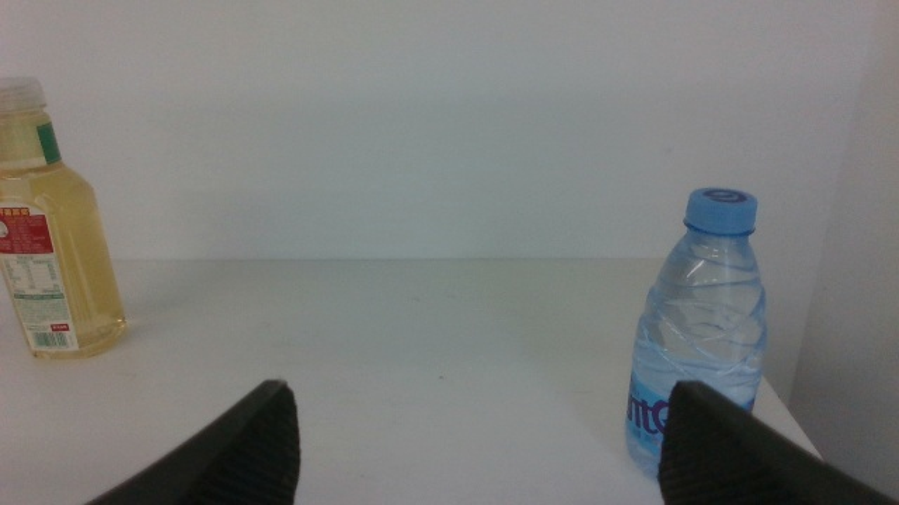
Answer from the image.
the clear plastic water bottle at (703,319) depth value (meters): 0.314
